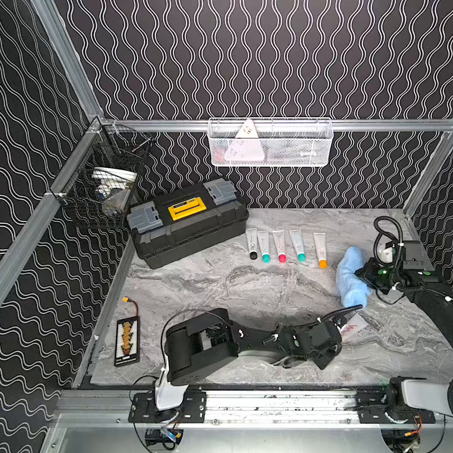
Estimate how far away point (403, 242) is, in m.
0.678
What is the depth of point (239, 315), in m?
0.931
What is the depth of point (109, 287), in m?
1.039
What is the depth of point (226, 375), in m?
0.817
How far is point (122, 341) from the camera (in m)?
0.859
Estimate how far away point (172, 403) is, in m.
0.628
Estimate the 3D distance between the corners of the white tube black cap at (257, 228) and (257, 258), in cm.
14.4
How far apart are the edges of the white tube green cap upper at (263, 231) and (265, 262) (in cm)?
14.5
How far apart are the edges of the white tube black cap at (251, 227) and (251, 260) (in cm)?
15.4
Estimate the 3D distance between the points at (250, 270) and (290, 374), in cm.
37.6
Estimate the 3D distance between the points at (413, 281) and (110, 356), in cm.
86.0
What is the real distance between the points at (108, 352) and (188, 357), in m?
0.530
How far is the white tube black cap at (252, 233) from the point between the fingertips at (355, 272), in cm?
43.6
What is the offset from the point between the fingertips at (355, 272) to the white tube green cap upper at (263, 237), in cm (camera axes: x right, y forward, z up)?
-28.5, 23.9, 11.3
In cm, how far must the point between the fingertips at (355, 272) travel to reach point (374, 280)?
11.2
